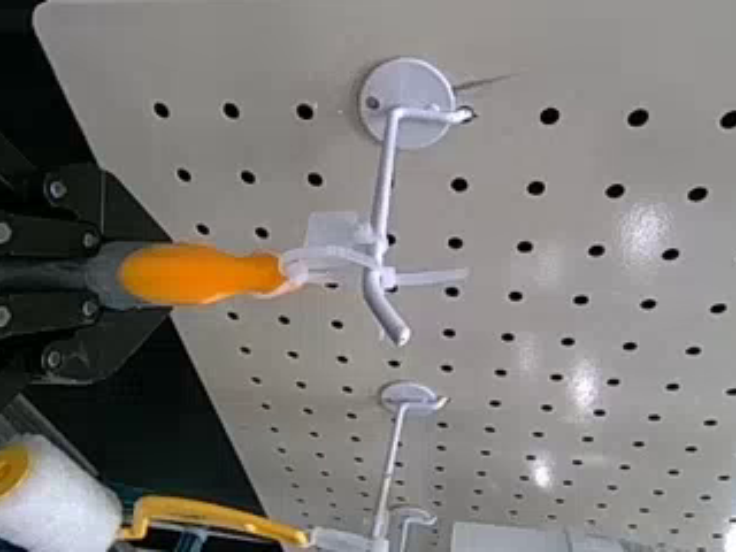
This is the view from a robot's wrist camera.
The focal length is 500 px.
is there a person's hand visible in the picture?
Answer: no, there isn't one
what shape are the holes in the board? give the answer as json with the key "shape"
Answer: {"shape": "round"}
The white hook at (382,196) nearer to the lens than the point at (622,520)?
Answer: yep
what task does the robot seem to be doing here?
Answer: it seems to be hanging an item with an orange handle on a pegboard hook, or taking it off.
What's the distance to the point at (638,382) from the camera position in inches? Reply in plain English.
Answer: Maybe 10.1 in.
